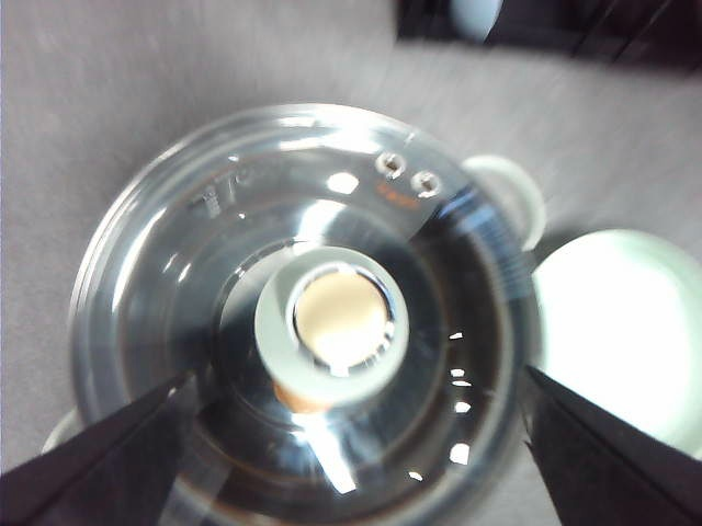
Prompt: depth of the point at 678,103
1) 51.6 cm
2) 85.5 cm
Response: 1) 51.6 cm

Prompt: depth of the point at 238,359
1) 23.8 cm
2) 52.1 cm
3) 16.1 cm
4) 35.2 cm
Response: 4) 35.2 cm

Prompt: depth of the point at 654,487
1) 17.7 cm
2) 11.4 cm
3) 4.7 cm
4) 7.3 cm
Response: 4) 7.3 cm

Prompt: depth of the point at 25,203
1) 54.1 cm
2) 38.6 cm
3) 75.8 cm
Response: 2) 38.6 cm

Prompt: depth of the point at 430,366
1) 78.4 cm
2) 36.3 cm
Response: 2) 36.3 cm

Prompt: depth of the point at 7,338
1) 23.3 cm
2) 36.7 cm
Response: 2) 36.7 cm

